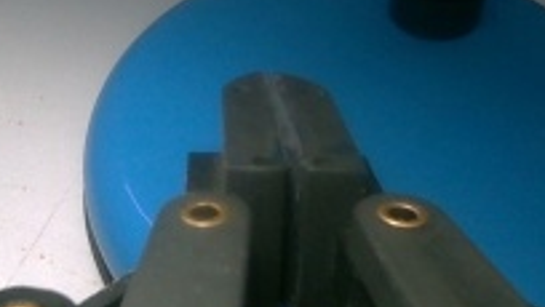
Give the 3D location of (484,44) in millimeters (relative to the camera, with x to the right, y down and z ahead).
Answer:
(56, -29, 156)

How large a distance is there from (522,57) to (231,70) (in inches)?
2.95

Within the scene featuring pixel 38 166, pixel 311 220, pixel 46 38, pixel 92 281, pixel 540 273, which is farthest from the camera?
pixel 46 38

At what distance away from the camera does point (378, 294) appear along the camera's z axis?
0.066m

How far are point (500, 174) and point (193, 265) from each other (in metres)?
0.089

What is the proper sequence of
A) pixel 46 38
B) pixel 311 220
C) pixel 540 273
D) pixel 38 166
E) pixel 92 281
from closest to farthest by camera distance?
1. pixel 311 220
2. pixel 540 273
3. pixel 92 281
4. pixel 38 166
5. pixel 46 38

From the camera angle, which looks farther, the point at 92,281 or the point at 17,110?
the point at 17,110

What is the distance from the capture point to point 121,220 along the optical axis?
12.8cm

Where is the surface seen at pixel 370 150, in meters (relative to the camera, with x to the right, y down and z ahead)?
(0.022, -0.001, 0.134)

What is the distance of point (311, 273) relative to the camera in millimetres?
79

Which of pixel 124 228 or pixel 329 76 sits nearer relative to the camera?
pixel 124 228

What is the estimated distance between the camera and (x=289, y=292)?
0.269ft

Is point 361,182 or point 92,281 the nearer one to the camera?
point 361,182

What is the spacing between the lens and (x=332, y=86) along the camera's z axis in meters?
0.146

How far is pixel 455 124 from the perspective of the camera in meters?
0.139

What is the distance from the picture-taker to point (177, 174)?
0.428ft

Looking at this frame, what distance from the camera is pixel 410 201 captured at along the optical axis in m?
0.075

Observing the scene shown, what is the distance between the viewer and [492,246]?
120mm

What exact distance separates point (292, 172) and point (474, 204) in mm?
60

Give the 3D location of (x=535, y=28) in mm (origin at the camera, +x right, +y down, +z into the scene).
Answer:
(70, -34, 160)

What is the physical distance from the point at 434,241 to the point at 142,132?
8.7cm

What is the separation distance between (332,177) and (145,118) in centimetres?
7.5

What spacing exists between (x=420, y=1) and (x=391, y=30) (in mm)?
12
